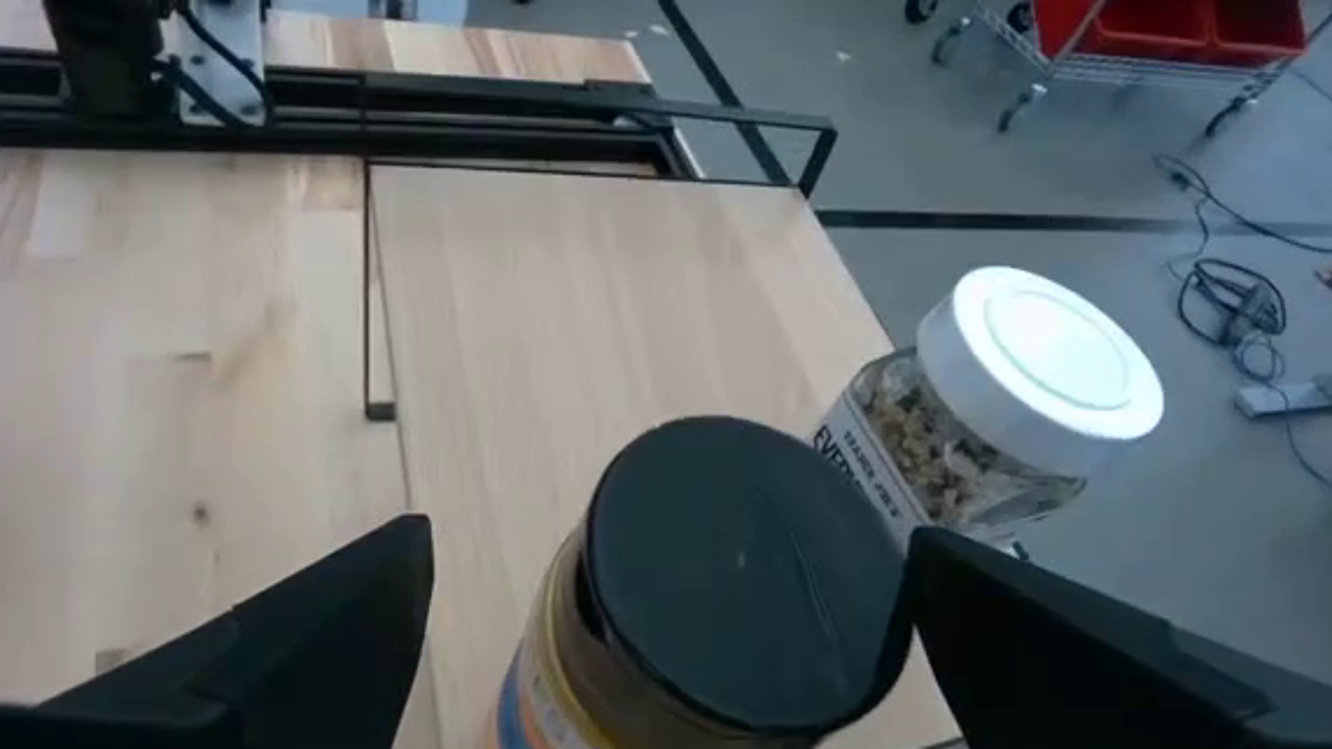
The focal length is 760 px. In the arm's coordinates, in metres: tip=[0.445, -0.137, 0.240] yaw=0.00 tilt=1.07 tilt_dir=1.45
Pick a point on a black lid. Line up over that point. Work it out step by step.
Black lid: pixel (721, 612)
Where the gripper would land: (676, 554)
Error right in the picture ~ 0.000 m
Error up in the picture ~ -0.015 m
Picture right, in the arm's axes = (cos(yaw), sin(yaw)) = (cos(0.00), sin(0.00)) = (1.000, 0.000)
Picture up, in the arm's axes = (-sin(yaw), cos(yaw)) = (0.000, 1.000)
Move = error right * picture right + error up * picture up = 0.000 * (1.000, 0.000) + (-0.015) * (0.000, 1.000) = (0.000, -0.015) m
New position = tip + move = (0.445, -0.137) + (0.000, -0.015) = (0.445, -0.152) m
Distance to move = sqrt(0.000**2 + (-0.015)**2) = 0.015 m
Lined up to begin with (within 0.02 m)? 0.015 < 0.02, so yes
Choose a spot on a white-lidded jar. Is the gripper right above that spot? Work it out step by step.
White-lidded jar: pixel (1008, 397)
Where the gripper would land: (676, 554)
Error right in the picture ~ 0.062 m
Error up in the picture ~ 0.036 m
Picture right, in the arm's axes = (cos(yaw), sin(yaw)) = (cos(0.00), sin(0.00)) = (1.000, 0.000)
Picture up, in the arm's axes = (-sin(yaw), cos(yaw)) = (0.000, 1.000)
Move = error right * picture right + error up * picture up = 0.062 * (1.000, 0.000) + 0.036 * (0.000, 1.000) = (0.062, 0.036) m
New position = tip + move = (0.445, -0.137) + (0.062, 0.036) = (0.507, -0.101) m
Distance to move = sqrt(0.062**2 + 0.036**2) = 0.072 m
Lined up (within 0.02 m)? 0.072 >= 0.02, so no
